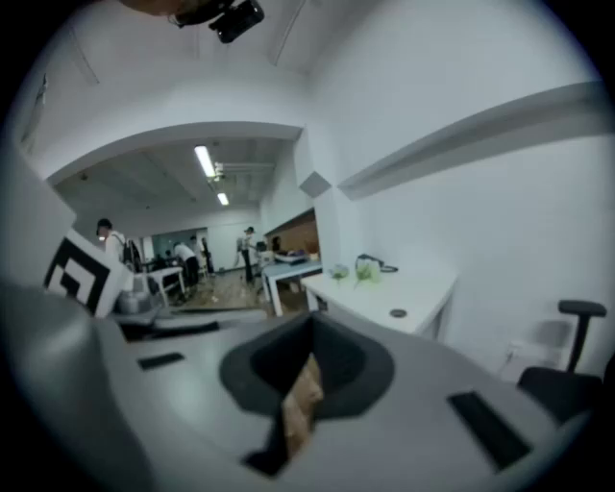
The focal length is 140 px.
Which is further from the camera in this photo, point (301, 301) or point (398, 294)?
point (301, 301)

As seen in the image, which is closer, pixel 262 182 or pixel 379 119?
pixel 379 119

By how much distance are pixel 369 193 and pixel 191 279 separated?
16.050 ft

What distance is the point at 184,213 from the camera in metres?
4.682

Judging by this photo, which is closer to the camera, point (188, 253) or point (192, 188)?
point (188, 253)

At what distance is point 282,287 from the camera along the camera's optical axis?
9.919ft

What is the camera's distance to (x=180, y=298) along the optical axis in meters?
2.587

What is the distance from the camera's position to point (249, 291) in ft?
9.906

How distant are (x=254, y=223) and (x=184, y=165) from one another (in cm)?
344.0

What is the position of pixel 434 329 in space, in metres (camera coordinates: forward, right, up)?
(0.590, 0.700, -0.488)

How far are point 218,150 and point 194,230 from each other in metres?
3.703

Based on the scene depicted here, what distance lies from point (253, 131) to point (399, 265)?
169.7cm

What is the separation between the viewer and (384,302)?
538mm

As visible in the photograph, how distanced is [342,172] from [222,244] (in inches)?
224.76

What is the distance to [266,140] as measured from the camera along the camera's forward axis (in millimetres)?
2546

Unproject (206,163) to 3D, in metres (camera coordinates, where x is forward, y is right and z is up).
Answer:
(2.426, -2.180, 1.648)

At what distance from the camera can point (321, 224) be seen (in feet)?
4.852

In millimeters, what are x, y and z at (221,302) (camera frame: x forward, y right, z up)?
(2518, -1781, -1201)

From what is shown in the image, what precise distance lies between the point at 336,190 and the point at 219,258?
223.76 inches

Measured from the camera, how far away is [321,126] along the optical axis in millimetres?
1192

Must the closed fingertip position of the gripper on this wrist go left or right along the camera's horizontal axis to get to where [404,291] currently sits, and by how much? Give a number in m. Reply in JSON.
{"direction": "right", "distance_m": 0.446}

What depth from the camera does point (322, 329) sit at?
93 millimetres

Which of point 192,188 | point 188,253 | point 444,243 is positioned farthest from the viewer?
point 192,188

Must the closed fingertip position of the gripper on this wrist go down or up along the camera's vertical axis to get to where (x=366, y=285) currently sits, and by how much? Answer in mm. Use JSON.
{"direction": "down", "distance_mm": 184}

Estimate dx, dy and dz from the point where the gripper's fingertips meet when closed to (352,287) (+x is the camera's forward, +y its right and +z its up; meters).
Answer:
(0.646, 0.235, -0.194)

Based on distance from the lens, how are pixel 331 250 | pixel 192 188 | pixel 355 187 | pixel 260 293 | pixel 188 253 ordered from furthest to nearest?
pixel 192 188, pixel 188 253, pixel 260 293, pixel 331 250, pixel 355 187

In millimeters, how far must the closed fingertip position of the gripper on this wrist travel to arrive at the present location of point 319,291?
714
